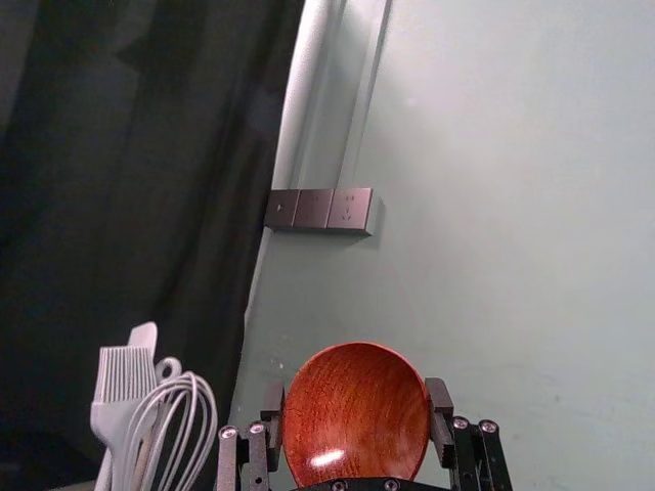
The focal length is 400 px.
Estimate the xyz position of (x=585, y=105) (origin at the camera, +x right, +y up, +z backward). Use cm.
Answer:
(41.5, 22.6, -63.9)

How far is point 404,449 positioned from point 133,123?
76.8 centimetres

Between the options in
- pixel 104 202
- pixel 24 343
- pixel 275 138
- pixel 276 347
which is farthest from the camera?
pixel 275 138

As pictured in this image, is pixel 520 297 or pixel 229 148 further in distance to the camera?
pixel 229 148

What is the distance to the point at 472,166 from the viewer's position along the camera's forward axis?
0.720 m

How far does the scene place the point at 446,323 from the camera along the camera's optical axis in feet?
2.212

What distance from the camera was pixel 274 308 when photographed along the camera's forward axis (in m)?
0.879

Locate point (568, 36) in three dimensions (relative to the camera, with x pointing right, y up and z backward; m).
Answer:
(0.413, 0.359, -0.681)

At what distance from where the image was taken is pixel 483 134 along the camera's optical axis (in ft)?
2.372

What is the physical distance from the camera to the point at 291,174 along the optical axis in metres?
0.982

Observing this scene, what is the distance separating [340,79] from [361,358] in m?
0.911

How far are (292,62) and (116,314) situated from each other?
735 millimetres

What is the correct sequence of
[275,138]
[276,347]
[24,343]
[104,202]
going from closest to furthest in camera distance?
[24,343] → [104,202] → [276,347] → [275,138]

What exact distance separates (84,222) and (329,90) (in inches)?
24.04

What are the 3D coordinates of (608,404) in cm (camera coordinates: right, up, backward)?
(38.0, -21.4, -53.8)

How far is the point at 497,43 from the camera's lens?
0.747 metres

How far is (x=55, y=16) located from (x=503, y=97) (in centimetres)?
76.4

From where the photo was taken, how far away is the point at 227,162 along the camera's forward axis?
879mm

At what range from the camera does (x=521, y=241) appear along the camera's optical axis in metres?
0.643

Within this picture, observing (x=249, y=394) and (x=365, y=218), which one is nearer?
(x=365, y=218)

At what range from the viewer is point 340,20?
1006 millimetres

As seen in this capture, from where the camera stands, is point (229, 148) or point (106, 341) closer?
point (106, 341)

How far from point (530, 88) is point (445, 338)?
1.496 ft
